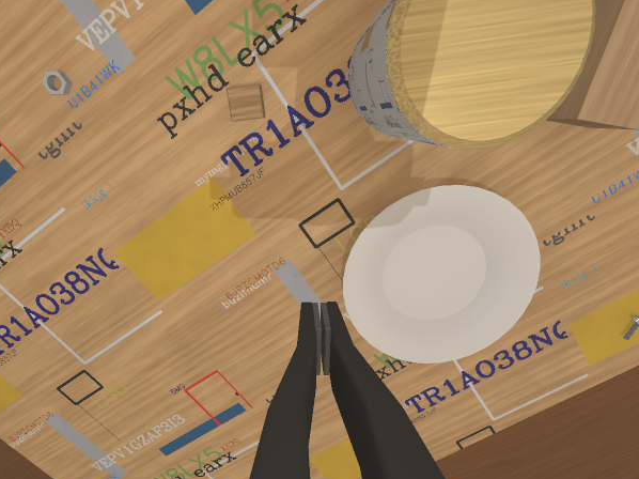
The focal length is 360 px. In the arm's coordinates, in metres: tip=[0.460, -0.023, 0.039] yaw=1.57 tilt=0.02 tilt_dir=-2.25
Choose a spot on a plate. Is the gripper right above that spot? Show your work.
Plate: pixel (441, 274)
Where the gripper would land: (307, 223)
Error right in the image ≈ 0.102 m
Error up in the image ≈ -0.038 m
Image right, in the arm's axes = (cos(yaw), sin(yaw)) = (cos(1.57), sin(1.57)) = (0.001, 1.000)
Image up, in the arm's axes = (-sin(yaw), cos(yaw)) = (-1.000, 0.001)
Move = error right * image right + error up * image up = 0.102 * (0.001, 1.000) + (-0.038) * (-1.000, 0.001) = (0.038, 0.102) m
Target = tip + move = (0.460, -0.023) + (0.038, 0.102) = (0.498, 0.079) m
Distance to move = sqrt(0.038^2 + 0.102^2) = 0.109 m
Lined up (within 0.02 m)? 0.109 >= 0.02, so no
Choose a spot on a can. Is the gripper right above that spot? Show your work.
Can: pixel (469, 66)
Where the gripper would land: (307, 223)
Error right in the image ≈ 0.053 m
Error up in the image ≈ 0.090 m
Image right, in the arm's axes = (cos(yaw), sin(yaw)) = (cos(1.57), sin(1.57)) = (0.001, 1.000)
Image up, in the arm's axes = (-sin(yaw), cos(yaw)) = (-1.000, 0.001)
Move = error right * image right + error up * image up = 0.053 * (0.001, 1.000) + 0.090 * (-1.000, 0.001) = (-0.090, 0.053) m
Target = tip + move = (0.460, -0.023) + (-0.090, 0.053) = (0.370, 0.030) m
Distance to move = sqrt((-0.090)^2 + 0.053^2) = 0.104 m
Lined up (within 0.02 m)? 0.104 >= 0.02, so no
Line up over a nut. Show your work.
Nut: pixel (51, 87)
Where the gripper would land: (307, 223)
Error right in the image ≈ -0.162 m
Error up in the image ≈ 0.090 m
Image right, in the arm's axes = (cos(yaw), sin(yaw)) = (cos(1.57), sin(1.57)) = (0.001, 1.000)
Image up, in the arm's axes = (-sin(yaw), cos(yaw)) = (-1.000, 0.001)
Move = error right * image right + error up * image up = -0.162 * (0.001, 1.000) + 0.090 * (-1.000, 0.001) = (-0.090, -0.162) m
Target = tip + move = (0.460, -0.023) + (-0.090, -0.162) = (0.370, -0.185) m
Distance to move = sqrt((-0.090)^2 + (-0.162)^2) = 0.185 m
Lined up already (within 0.02 m)? 0.185 >= 0.02, so no
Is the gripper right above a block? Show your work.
Block: pixel (246, 102)
Where the gripper would land: (307, 223)
Error right in the image ≈ -0.039 m
Error up in the image ≈ 0.081 m
Image right, in the arm's axes = (cos(yaw), sin(yaw)) = (cos(1.57), sin(1.57)) = (0.001, 1.000)
Image up, in the arm's axes = (-sin(yaw), cos(yaw)) = (-1.000, 0.001)
Move = error right * image right + error up * image up = -0.039 * (0.001, 1.000) + 0.081 * (-1.000, 0.001) = (-0.081, -0.039) m
Target = tip + move = (0.460, -0.023) + (-0.081, -0.039) = (0.379, -0.062) m
Distance to move = sqrt((-0.081)^2 + (-0.039)^2) = 0.090 m
Lined up (within 0.02 m)? 0.090 >= 0.02, so no
